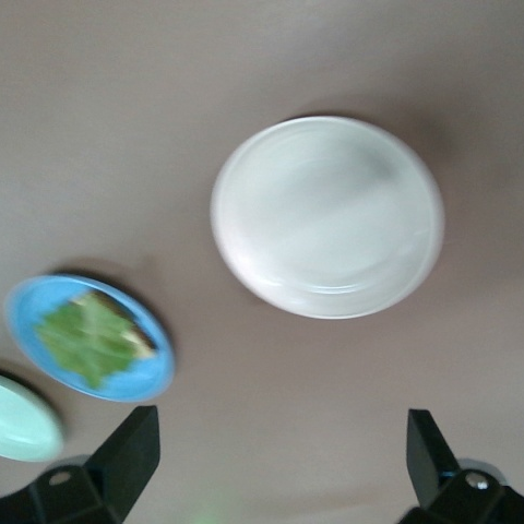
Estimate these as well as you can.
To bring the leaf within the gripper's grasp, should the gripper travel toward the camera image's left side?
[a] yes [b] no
[a]
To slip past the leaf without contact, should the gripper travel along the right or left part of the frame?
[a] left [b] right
[b]
